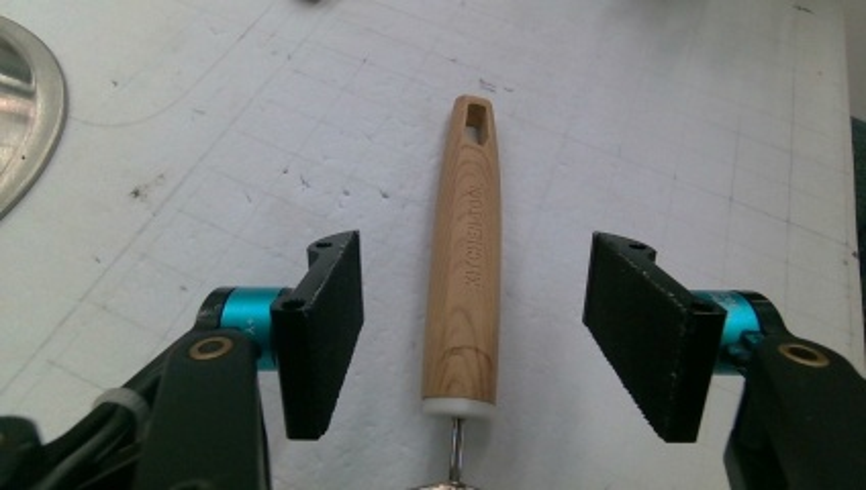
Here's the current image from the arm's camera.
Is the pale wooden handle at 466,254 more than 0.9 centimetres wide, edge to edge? Yes
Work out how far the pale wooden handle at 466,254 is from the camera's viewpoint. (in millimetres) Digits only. 142
